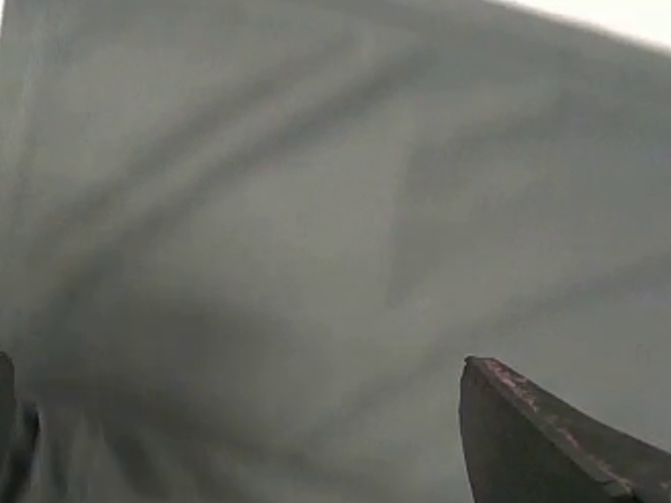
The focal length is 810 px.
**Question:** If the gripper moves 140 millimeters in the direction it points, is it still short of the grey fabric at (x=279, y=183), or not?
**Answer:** No

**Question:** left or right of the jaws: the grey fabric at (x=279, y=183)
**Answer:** Right

